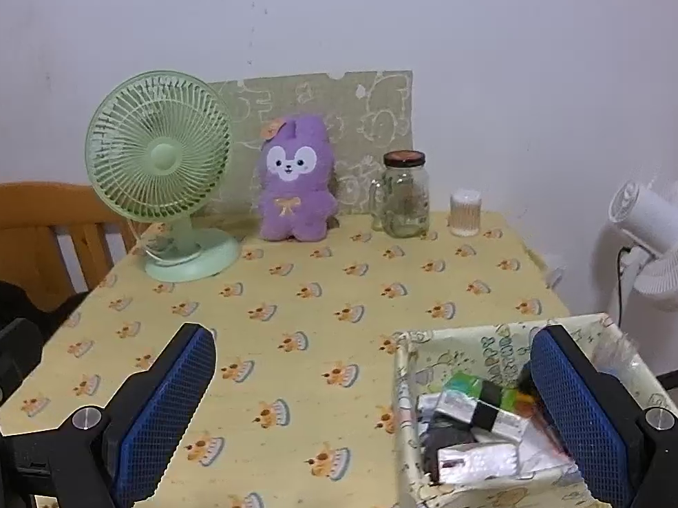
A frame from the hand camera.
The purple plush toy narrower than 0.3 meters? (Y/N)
Y
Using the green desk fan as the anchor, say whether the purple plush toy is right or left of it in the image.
right
